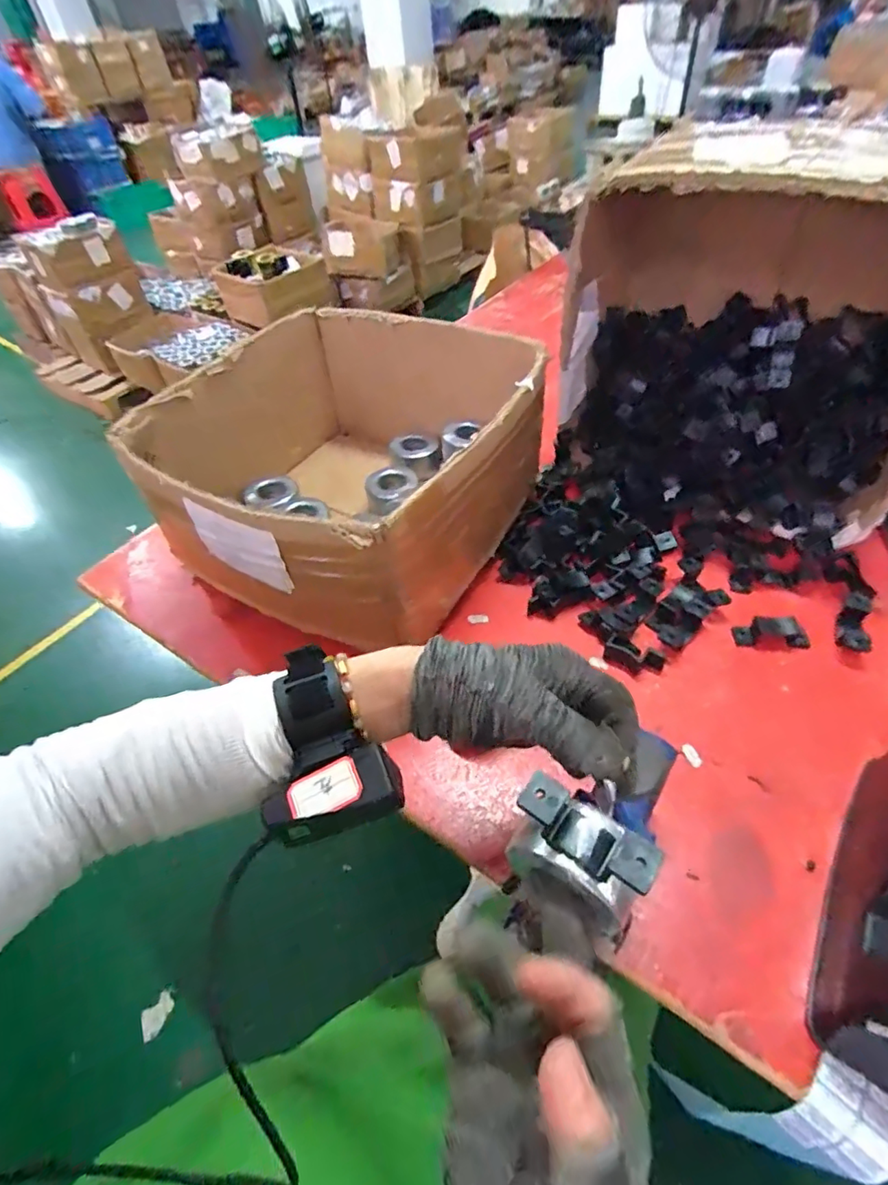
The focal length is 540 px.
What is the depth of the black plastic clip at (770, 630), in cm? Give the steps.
Endpoints: (731, 631), (806, 633)
Physical size ≈ 6.9 cm
Apparent size = sqrt((806 - 731)^2 + (633 - 631)^2) = 75 px
Distance from the camera = focal length * physical size / apparent size = 540 * 6.9 / 75 = 49.7 cm
